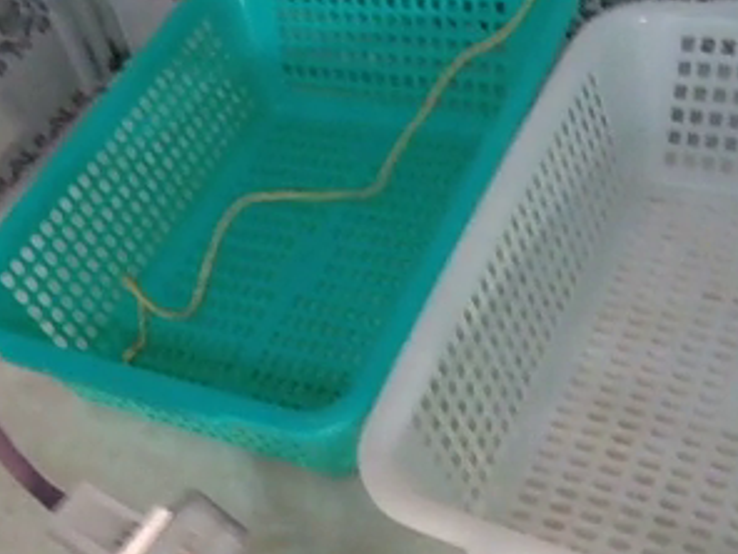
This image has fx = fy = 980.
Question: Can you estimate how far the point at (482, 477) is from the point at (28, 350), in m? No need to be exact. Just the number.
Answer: 0.24

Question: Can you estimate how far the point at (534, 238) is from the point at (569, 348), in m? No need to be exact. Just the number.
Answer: 0.07

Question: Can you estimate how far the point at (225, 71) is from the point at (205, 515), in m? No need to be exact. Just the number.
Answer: 0.48

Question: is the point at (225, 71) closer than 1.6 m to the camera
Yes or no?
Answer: Yes.

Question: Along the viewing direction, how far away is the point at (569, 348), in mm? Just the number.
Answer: 548

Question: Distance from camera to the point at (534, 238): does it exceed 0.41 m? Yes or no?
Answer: Yes.

